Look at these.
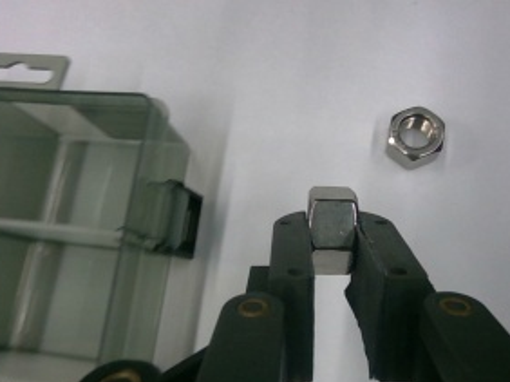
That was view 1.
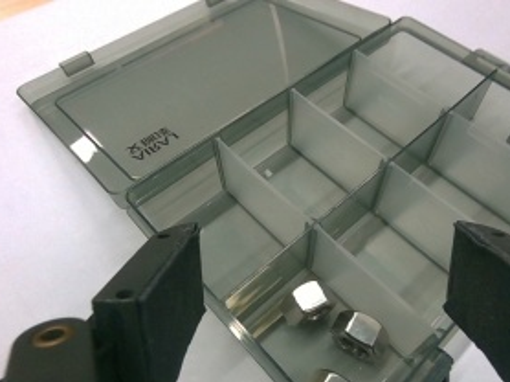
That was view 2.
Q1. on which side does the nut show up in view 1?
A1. right

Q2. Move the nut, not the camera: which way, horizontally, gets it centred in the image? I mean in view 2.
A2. left

